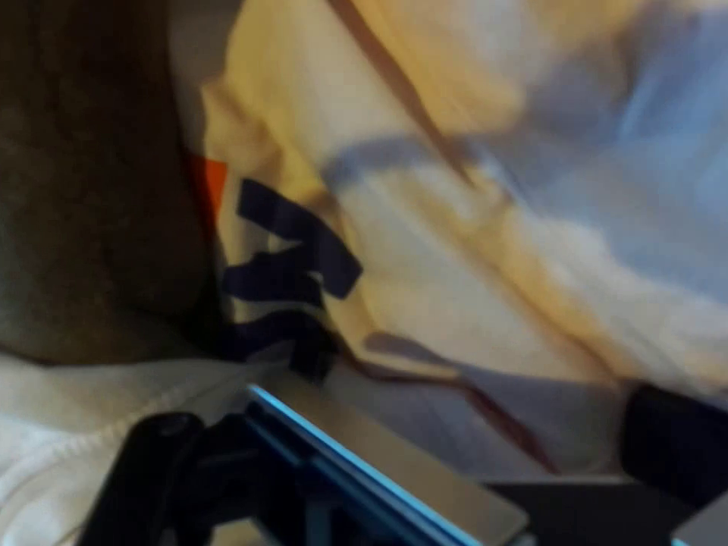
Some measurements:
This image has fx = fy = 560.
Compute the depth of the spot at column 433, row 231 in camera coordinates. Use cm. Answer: 12.0 cm.
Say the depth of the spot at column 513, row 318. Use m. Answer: 0.120 m.
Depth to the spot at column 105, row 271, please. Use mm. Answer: 147 mm.
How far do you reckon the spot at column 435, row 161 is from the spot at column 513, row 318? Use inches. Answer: 1.5 in.
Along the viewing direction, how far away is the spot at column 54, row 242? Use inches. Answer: 5.5 in.
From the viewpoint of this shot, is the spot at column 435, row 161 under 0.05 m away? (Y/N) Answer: N.
